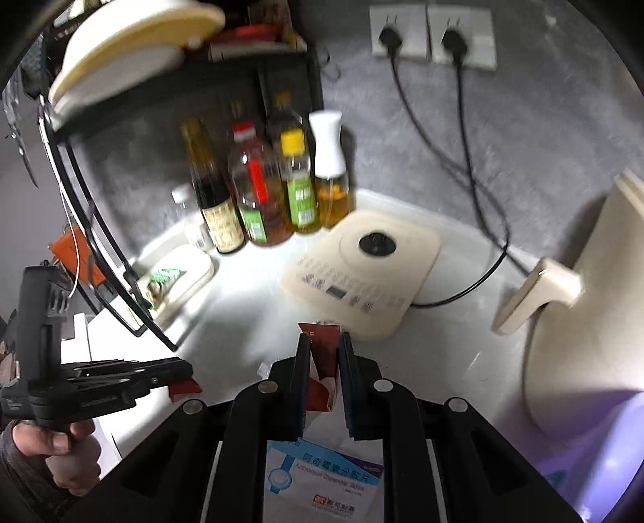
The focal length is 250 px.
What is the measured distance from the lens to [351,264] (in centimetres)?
34.5

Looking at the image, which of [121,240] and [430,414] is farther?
[121,240]

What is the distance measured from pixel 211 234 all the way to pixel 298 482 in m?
0.393

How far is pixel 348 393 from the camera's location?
0.079m

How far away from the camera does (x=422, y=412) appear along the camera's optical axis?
0.069 metres

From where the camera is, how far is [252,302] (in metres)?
0.351

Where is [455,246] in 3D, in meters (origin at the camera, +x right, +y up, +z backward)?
(0.219, 0.049, -0.364)

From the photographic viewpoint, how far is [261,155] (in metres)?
0.335

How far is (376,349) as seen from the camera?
279mm

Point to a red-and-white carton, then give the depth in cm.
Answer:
(322, 362), 11.8 cm

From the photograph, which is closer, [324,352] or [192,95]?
[324,352]

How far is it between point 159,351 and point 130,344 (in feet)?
0.256

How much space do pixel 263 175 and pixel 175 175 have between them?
0.645ft

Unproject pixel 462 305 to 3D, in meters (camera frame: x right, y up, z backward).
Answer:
(0.196, -0.042, -0.305)

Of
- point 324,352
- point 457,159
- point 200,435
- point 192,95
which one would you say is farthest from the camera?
point 192,95

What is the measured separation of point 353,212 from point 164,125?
39.3 centimetres

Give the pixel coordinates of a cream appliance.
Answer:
(583, 305)

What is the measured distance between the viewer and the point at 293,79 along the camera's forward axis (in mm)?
341

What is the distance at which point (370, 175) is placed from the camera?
41.4cm

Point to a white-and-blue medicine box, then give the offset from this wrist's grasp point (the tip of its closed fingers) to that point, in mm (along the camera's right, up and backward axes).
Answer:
(322, 474), offset (-1, -137, -35)
